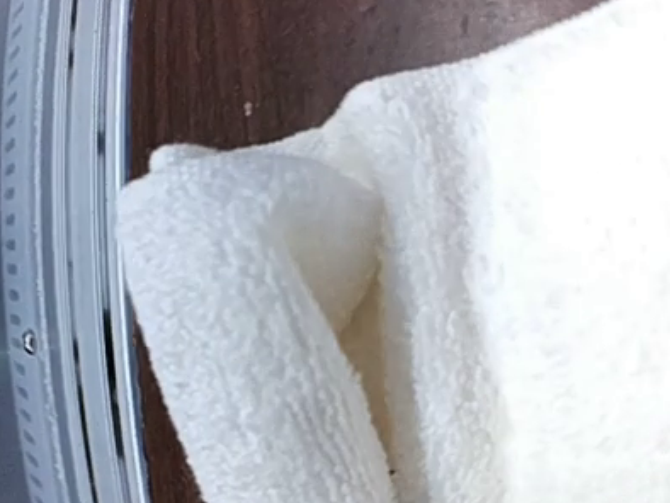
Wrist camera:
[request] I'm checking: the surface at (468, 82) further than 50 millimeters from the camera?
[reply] Yes.
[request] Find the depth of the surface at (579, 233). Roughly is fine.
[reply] The depth of the surface at (579, 233) is 67 millimeters.
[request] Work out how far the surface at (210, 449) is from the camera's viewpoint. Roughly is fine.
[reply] The range from the camera to the surface at (210, 449) is 66 millimeters.
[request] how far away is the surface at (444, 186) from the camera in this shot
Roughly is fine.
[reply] The scene depth at the surface at (444, 186) is 78 millimeters.
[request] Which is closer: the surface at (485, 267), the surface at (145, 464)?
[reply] Looking at the surface at (485, 267) and the surface at (145, 464), the camera sits closer to the surface at (485, 267).
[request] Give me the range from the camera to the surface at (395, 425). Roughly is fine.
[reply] Judging by eye, the surface at (395, 425) is 79 millimeters from the camera.
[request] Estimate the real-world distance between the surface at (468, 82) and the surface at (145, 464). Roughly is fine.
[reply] The distance from the surface at (468, 82) to the surface at (145, 464) is 140 millimeters.
